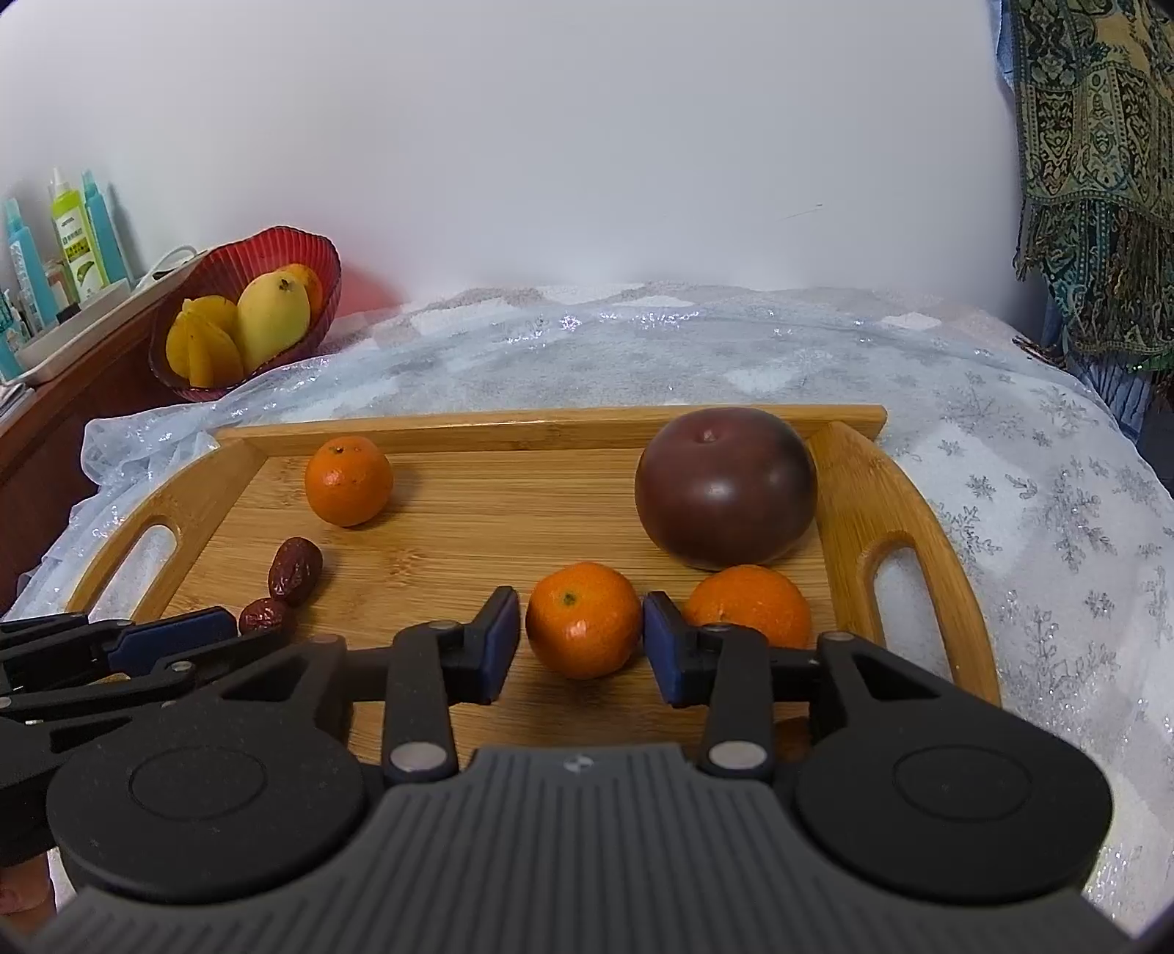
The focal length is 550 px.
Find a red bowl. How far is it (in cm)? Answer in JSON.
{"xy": [226, 269], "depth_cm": 49.0}
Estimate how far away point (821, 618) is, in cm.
17.0
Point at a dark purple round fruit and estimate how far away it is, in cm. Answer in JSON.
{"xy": [723, 478], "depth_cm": 17.3}
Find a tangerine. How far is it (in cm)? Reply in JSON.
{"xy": [585, 610], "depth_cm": 15.1}
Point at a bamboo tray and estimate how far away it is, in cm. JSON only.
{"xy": [499, 498], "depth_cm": 24.1}
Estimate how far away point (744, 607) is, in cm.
14.5
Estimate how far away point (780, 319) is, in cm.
38.6
